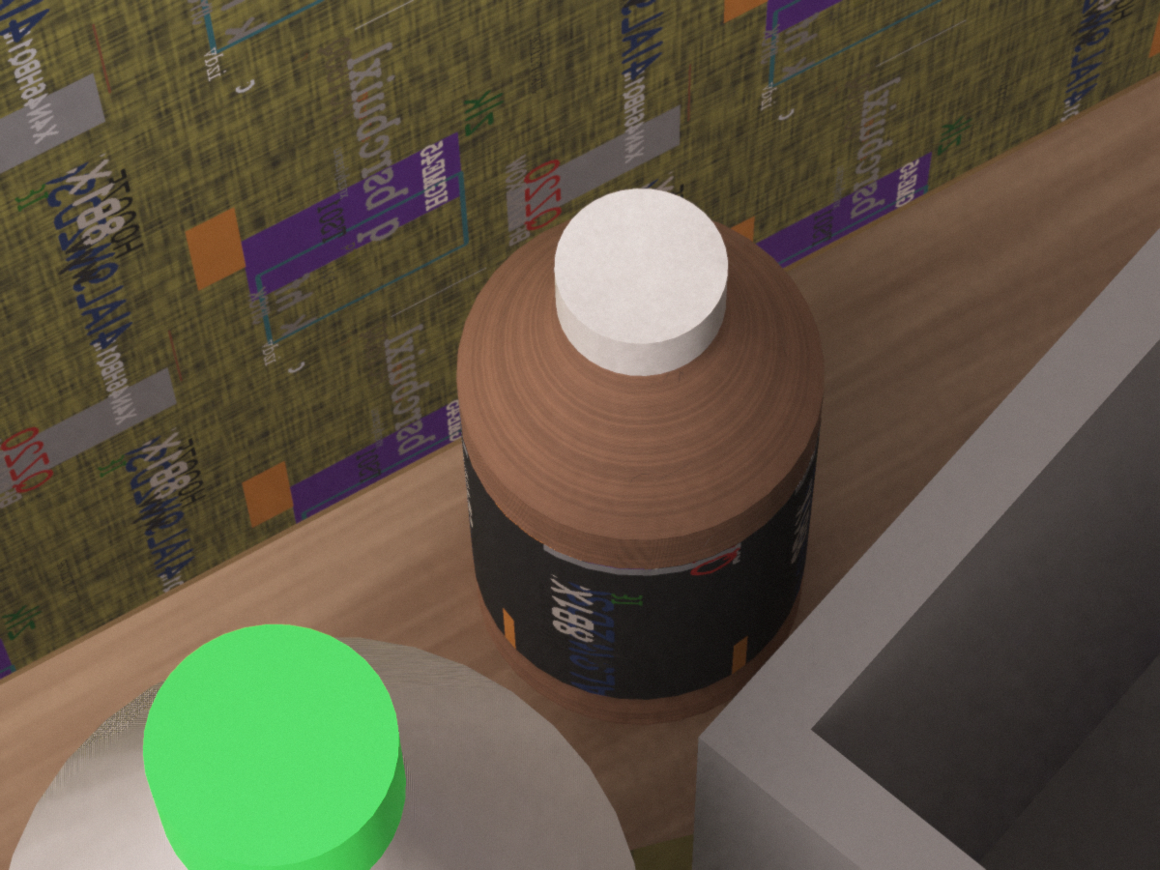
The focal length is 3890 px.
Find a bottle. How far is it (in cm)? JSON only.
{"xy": [639, 457], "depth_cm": 69.0}
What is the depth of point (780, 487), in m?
0.706
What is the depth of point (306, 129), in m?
1.018
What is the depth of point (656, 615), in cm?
73.2
